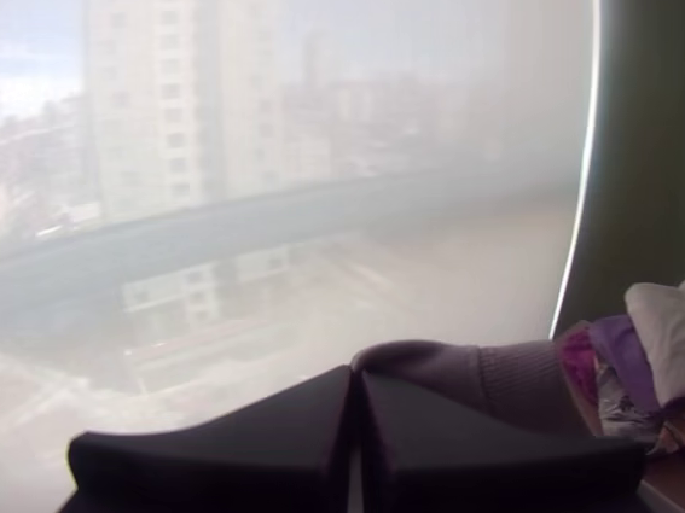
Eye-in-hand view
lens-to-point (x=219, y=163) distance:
45.8 centimetres
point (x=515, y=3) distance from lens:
56.7 centimetres
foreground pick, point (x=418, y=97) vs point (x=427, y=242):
Point (x=418, y=97)
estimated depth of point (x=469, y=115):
60.7 centimetres
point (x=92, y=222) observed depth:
40.3 centimetres
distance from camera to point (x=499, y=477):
3.7 centimetres
